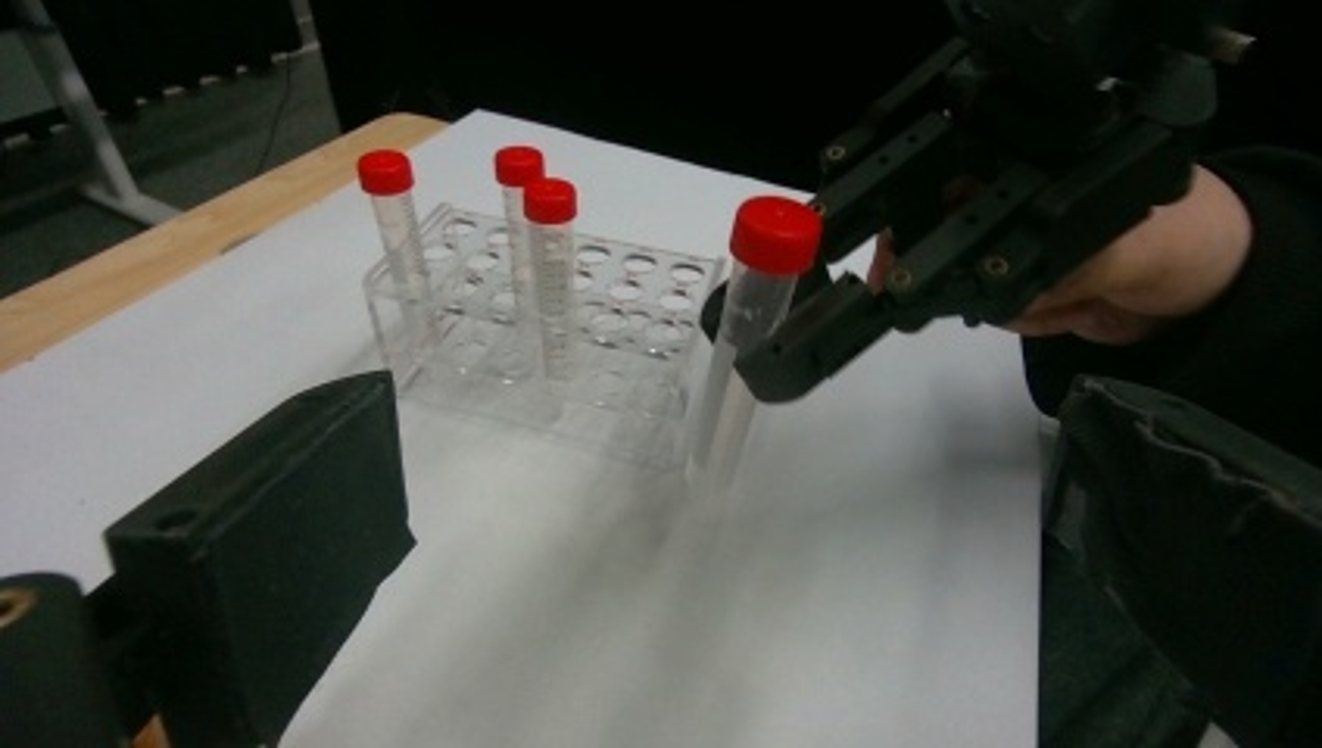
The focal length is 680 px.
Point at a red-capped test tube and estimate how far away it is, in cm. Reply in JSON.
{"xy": [547, 194], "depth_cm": 26.3}
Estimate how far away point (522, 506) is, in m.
0.308
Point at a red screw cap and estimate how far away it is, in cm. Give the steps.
Location: (777, 225)
Opposite edges: (734, 224), (816, 245)
Apparent size = √((816 − 734)² + (245 − 224)²) = 85 px
Physical size ≈ 2.0 cm
Distance from the camera = focal length × physical size ÷ apparent size = 680 × 2.0 ÷ 85 = 16.0 cm
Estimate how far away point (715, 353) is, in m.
0.195
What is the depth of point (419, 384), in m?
0.350
